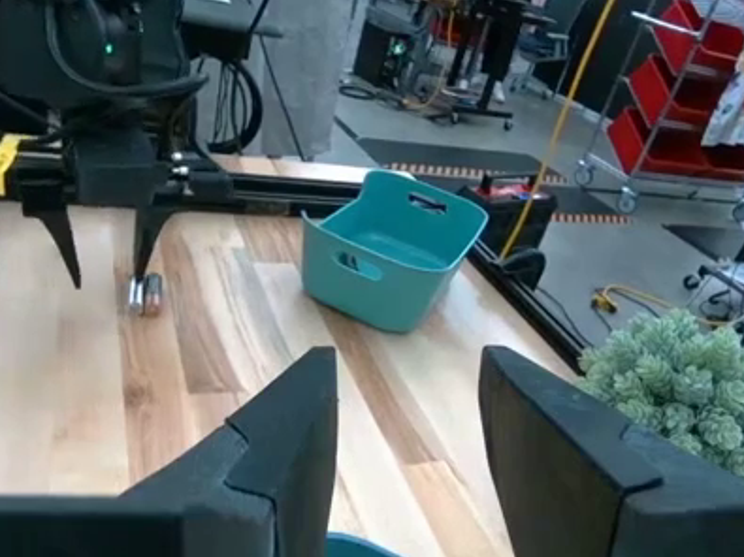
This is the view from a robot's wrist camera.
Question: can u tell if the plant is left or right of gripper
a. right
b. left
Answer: a

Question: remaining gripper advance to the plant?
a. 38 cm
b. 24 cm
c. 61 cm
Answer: b

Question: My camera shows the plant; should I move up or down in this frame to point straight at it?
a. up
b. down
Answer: b

